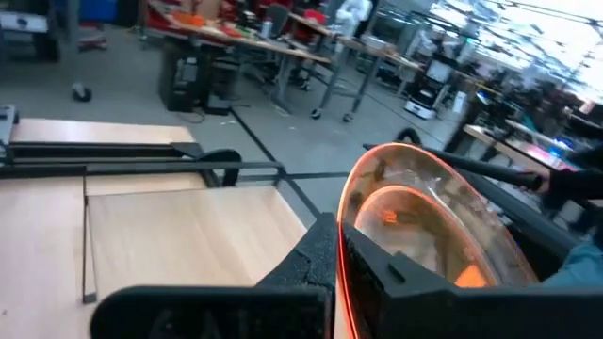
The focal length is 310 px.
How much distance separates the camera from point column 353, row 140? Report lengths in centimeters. Around 341.4 centimeters.
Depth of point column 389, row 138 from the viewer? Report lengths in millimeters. Around 3910 millimeters.
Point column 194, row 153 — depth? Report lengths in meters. The camera is 0.606 meters from point column 194, row 153.
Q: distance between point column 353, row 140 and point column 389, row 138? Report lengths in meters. Estimated: 0.739 meters.
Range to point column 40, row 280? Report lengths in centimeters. Roughly 33.5 centimeters from the viewpoint.
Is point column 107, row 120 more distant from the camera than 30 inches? Yes.
